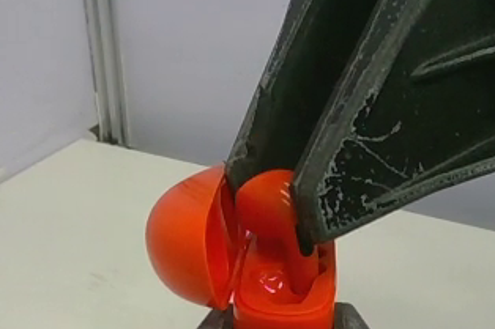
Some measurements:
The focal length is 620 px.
After a horizontal flip of the picture, would the red earbud at column 287, row 280 sit further to the left or right than the case lid at column 186, row 238? Return JSON. Answer: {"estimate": "left"}
A curtain drawn across the picture starting from the right side would cover which first, the case lid at column 186, row 238 or the red earbud at column 287, row 280? Return JSON. Answer: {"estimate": "the red earbud"}
